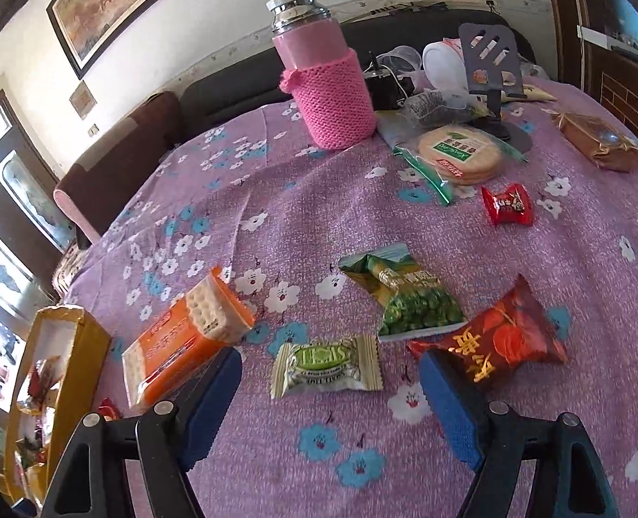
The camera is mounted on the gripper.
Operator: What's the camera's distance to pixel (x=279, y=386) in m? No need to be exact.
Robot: 0.13 m
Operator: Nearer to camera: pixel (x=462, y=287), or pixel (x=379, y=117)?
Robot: Pixel (x=462, y=287)
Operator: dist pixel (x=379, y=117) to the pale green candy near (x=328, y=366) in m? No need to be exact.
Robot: 0.30 m
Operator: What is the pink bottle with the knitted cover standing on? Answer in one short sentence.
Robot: It is standing on the purple floral cloth.
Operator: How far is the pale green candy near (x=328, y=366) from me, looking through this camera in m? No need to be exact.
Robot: 0.13 m
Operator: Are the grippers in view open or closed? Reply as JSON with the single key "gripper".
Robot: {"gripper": "open"}
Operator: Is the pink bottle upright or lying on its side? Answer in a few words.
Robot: Upright.
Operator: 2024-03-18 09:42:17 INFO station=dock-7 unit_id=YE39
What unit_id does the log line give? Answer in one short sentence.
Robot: The unit_id is YE39.
